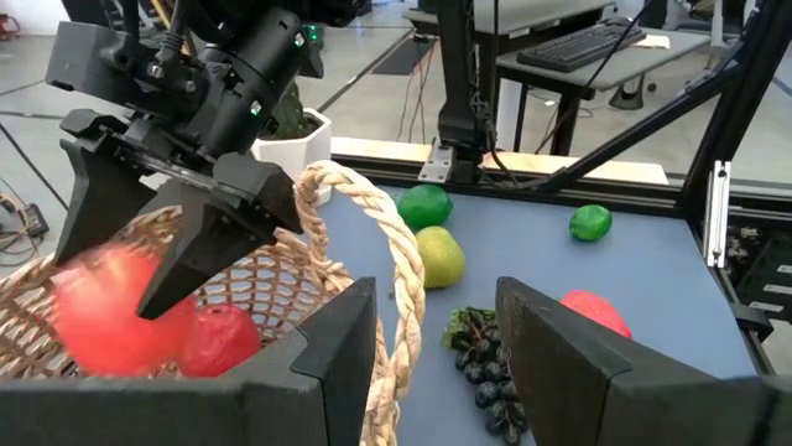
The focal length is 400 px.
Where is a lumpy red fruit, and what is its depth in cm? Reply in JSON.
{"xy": [119, 345], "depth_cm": 21.9}
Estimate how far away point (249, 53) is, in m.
0.251
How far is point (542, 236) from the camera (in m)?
0.622
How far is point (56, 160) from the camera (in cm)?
275.6
